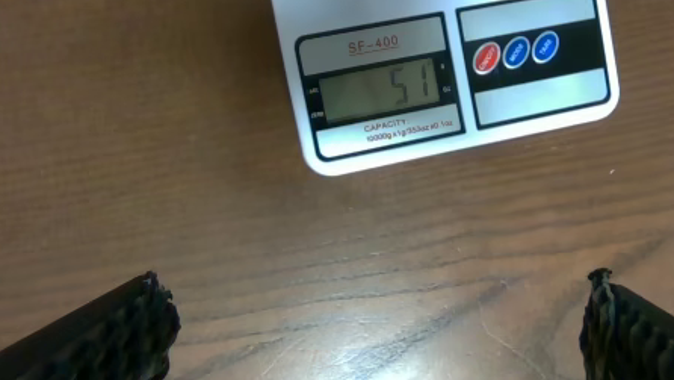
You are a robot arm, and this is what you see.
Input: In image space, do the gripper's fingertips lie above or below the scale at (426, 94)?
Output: Below.
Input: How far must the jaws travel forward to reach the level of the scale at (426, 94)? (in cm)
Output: 13.5 cm.
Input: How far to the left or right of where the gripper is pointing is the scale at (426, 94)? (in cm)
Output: 2.0 cm right.
